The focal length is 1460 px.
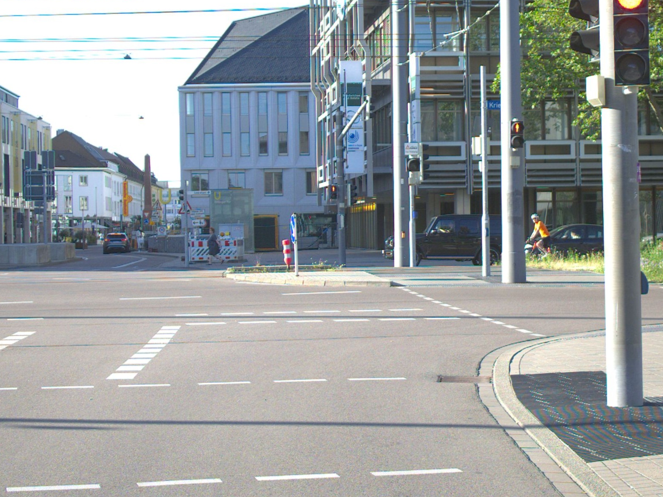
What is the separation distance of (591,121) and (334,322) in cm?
4343

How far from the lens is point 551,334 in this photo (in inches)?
757

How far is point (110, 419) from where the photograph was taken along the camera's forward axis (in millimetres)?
11020

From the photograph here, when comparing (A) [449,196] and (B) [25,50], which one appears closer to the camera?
(B) [25,50]

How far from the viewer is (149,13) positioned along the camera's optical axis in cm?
3684

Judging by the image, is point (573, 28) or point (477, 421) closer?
point (477, 421)

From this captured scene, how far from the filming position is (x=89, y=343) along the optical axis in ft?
58.1

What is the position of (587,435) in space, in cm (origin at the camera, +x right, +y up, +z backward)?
(177, -128, -1013)

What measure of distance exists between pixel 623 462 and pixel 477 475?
1.01 meters

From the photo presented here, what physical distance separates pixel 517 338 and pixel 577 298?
7.63m

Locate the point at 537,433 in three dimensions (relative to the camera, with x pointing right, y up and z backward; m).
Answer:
(1.45, -1.30, -10.35)

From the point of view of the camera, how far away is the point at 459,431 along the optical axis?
10.4 m

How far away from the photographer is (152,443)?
981 cm

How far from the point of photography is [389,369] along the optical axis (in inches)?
569

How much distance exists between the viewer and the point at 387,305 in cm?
2433

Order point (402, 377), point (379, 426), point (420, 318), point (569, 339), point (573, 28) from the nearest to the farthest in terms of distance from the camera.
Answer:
point (379, 426) < point (402, 377) < point (569, 339) < point (420, 318) < point (573, 28)

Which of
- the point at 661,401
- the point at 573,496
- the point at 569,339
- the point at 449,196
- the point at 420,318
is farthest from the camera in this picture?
the point at 449,196

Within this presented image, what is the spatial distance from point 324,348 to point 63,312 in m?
7.76

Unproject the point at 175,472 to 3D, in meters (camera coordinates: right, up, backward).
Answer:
(-0.93, -1.32, -8.71)

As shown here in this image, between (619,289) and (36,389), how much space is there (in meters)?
16.7

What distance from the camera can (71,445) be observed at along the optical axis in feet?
32.1

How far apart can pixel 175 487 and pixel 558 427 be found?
3436 millimetres

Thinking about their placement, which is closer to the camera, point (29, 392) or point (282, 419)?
point (282, 419)
